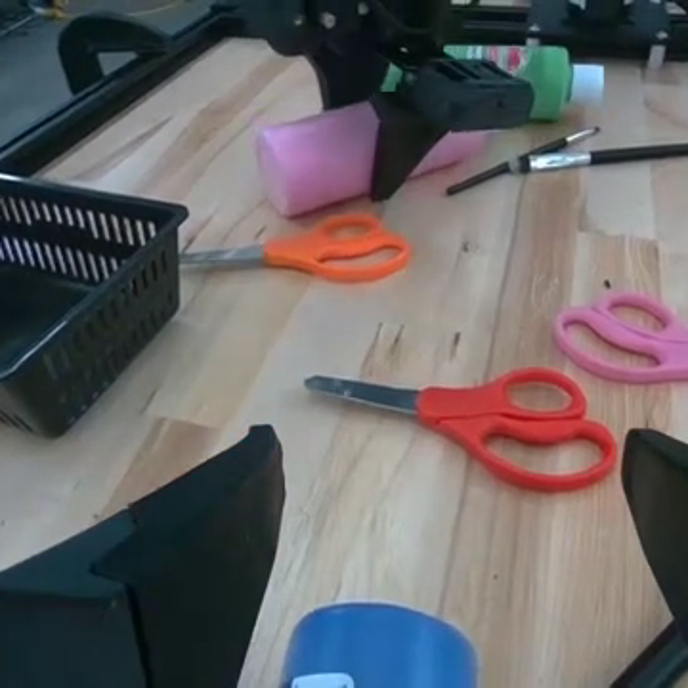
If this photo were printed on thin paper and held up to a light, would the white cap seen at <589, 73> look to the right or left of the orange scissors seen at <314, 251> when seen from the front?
right
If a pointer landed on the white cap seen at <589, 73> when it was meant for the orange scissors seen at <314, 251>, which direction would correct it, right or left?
left
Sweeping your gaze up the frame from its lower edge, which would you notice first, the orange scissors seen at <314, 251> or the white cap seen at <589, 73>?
the orange scissors
